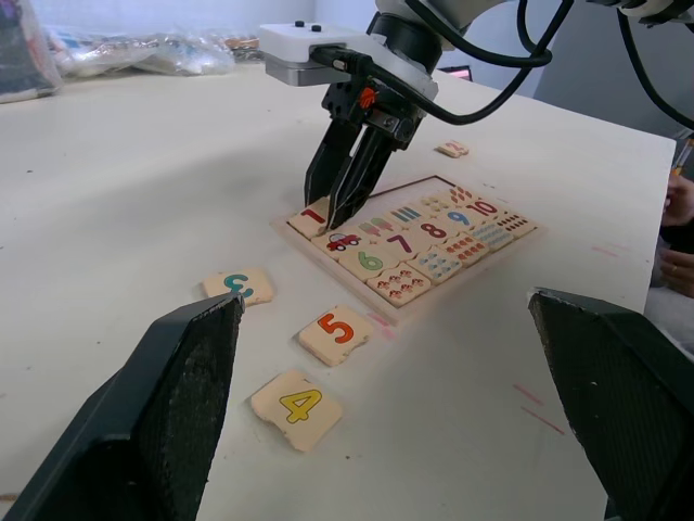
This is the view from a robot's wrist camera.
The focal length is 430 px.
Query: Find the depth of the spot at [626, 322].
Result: 7.4 centimeters
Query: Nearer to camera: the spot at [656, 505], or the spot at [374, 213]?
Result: the spot at [656, 505]
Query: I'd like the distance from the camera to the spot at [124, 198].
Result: 31.2 centimeters
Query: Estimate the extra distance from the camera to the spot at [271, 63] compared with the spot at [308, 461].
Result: 6.1 centimeters
